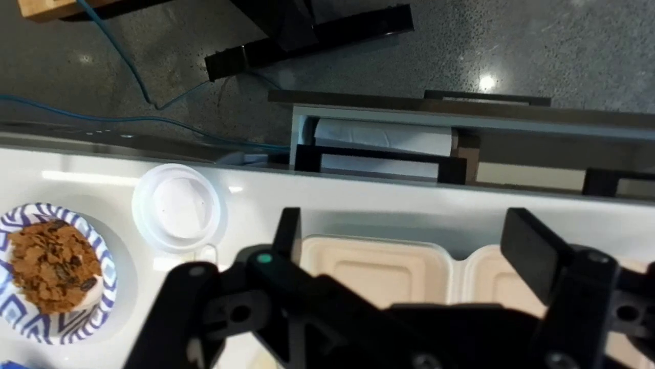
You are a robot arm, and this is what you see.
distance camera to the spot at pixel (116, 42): 1219 mm
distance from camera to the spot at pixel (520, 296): 345 mm
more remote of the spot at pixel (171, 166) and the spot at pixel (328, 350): the spot at pixel (171, 166)
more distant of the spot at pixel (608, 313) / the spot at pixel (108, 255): the spot at pixel (108, 255)
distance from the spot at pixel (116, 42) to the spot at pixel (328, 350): 1419 mm
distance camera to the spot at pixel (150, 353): 79 mm
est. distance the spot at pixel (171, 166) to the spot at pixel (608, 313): 375 mm
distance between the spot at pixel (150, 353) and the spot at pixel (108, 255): 353 mm
